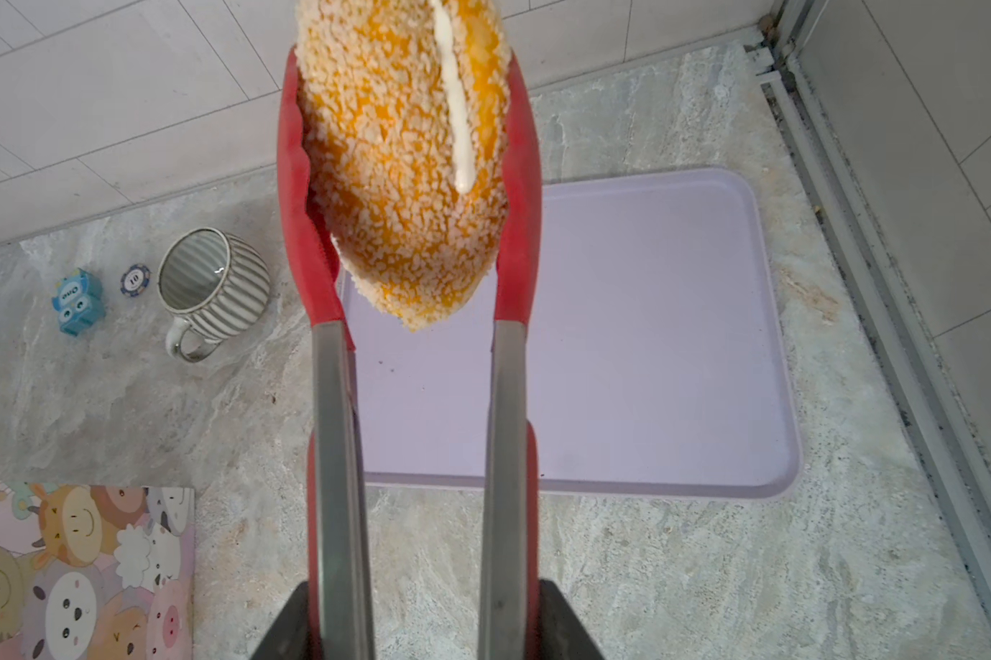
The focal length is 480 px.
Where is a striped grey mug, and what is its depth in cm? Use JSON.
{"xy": [216, 301], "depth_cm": 45.6}
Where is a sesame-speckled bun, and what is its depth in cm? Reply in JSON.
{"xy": [408, 193], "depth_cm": 11.0}
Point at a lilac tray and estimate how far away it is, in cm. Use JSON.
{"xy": [657, 391], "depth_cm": 39.8}
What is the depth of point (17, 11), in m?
0.430
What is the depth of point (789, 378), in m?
0.369
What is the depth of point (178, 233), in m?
0.595
